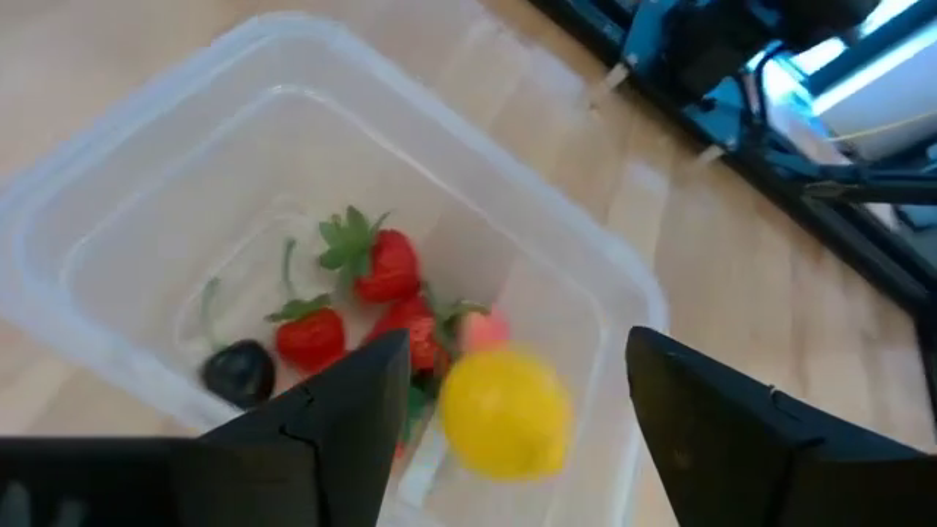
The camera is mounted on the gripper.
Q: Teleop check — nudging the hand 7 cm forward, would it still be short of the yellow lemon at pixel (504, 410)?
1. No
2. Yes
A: 1.
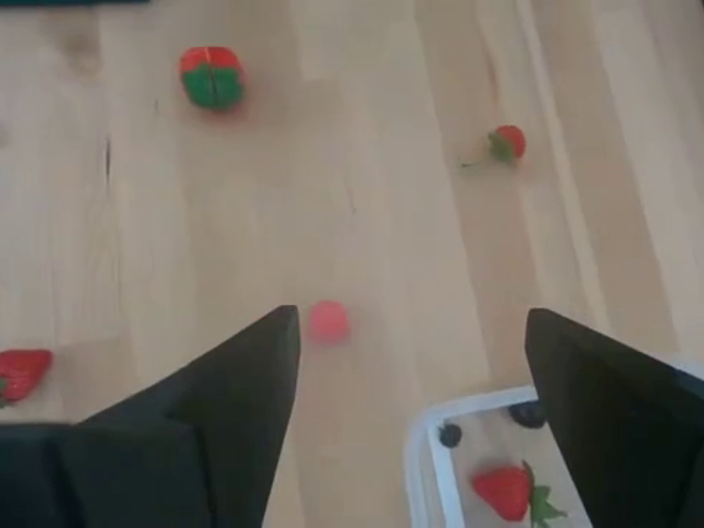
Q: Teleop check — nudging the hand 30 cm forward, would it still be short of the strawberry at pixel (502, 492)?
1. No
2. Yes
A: 1.
